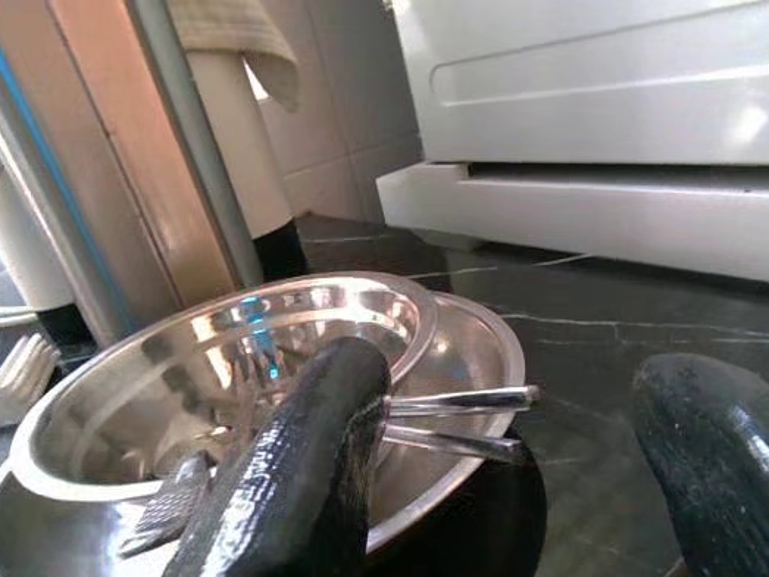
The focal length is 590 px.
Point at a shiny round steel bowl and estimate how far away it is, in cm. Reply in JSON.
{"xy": [144, 405], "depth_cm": 22.9}
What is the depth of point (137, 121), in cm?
32.0
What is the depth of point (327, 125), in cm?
66.9
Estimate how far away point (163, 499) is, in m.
0.159
